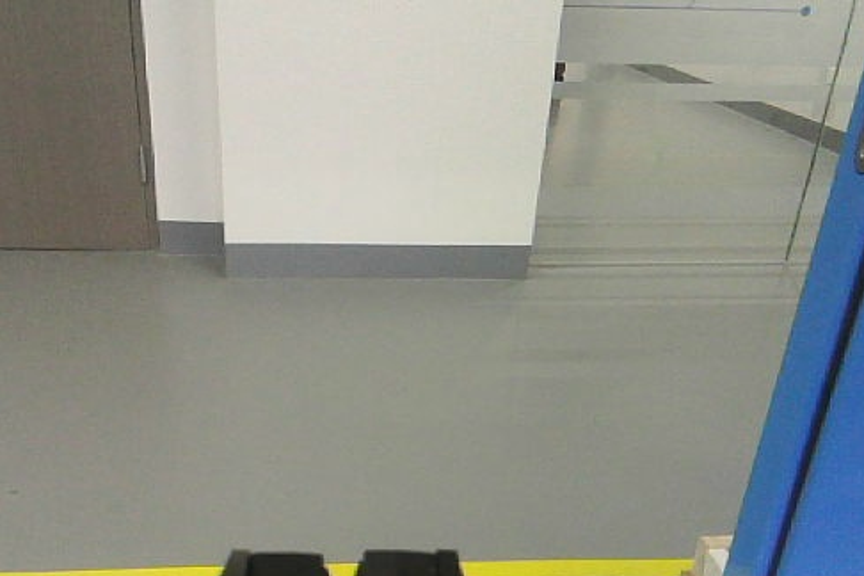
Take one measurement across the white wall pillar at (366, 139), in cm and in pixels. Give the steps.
True size ≈ 96.1 cm
Edge pixels: (221, 139), (544, 139)
Apparent size = 544 - 221 = 323 px
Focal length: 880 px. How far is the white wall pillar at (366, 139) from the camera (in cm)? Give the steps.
Depth = focal length * true size / apparent size = 880 * 96.1 / 323 = 261.8 cm
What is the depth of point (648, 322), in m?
2.49
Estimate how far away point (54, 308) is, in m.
2.55
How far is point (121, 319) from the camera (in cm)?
248.6
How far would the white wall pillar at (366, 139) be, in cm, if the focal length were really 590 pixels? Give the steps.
Depth = focal length * true size / apparent size = 590 * 96.1 / 323 = 175.5 cm
